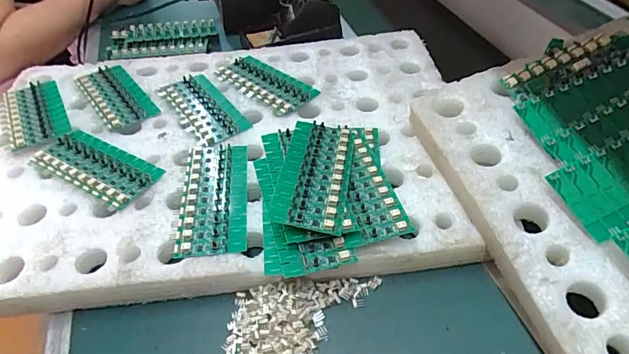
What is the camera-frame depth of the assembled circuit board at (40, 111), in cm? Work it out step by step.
Edges: (0, 123), (62, 101)
Physical size parallel to the image plane ≈ 8.0 cm
Size in the image = √((62 - 0)² + (123 - 101)²) = 66 px
Focal length ≈ 420 px
Depth = focal length · physical size / size in the image = 420 · 8.0 / 66 = 50.9 cm
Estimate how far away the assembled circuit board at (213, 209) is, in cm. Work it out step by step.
Edges: (209, 147), (209, 255)
Physical size parallel to the image plane ≈ 10.6 cm
Size in the image = 255 - 147 = 108 px
Depth = focal length · physical size / size in the image = 420 · 10.6 / 108 = 41.2 cm
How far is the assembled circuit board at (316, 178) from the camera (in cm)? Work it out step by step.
Edges: (323, 123), (303, 229)
Physical size parallel to the image plane ≈ 10.1 cm
Size in the image = √((323 - 303)² + (229 - 123)²) = 108 px
Depth = focal length · physical size / size in the image = 420 · 10.1 / 108 = 39.3 cm
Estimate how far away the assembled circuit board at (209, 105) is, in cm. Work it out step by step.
Edges: (156, 90), (251, 126)
Physical size parallel to the image plane ≈ 12.3 cm
Size in the image = √((251 - 156)² + (126 - 90)²) = 102 px
Depth = focal length · physical size / size in the image = 420 · 12.3 / 102 = 50.6 cm
